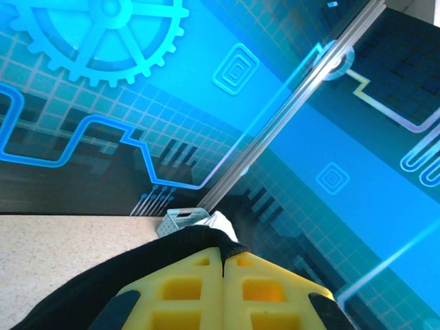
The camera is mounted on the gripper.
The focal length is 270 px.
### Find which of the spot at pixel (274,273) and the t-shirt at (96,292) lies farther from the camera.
the t-shirt at (96,292)

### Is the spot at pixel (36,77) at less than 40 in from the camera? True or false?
true

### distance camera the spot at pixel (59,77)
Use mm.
463 mm

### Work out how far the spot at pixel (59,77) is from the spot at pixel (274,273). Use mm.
522 mm

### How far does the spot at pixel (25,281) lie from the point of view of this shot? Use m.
0.500 m

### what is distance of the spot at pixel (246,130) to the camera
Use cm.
86.3 cm

